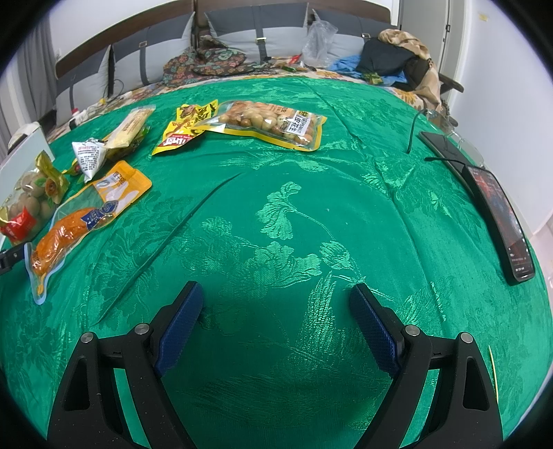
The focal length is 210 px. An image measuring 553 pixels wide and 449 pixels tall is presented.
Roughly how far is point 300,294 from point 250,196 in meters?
0.084

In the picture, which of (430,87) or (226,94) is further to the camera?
(430,87)

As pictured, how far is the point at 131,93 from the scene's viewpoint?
0.773m

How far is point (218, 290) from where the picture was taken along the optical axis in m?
0.118

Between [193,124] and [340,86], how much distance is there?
34.6 centimetres

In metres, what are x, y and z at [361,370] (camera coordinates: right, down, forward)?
(0.046, 0.075, 0.087)

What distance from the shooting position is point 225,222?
14.8cm

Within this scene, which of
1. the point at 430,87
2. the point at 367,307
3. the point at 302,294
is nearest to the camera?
the point at 367,307

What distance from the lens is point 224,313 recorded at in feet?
0.360

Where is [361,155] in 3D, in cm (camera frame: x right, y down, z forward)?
(9.1, -7.6, 20.1)

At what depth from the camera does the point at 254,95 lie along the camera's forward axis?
32.7 cm

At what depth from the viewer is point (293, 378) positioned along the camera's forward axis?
88 mm

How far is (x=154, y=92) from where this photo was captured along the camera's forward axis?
0.694 metres

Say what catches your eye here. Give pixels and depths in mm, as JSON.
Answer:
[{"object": "pale long bar", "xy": [130, 128], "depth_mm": 189}, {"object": "yellow packet", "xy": [187, 128], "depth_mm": 220}]

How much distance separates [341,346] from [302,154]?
0.168 meters

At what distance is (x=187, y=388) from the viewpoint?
0.082 m

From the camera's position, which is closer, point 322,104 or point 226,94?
point 322,104

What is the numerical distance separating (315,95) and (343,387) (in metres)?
0.405
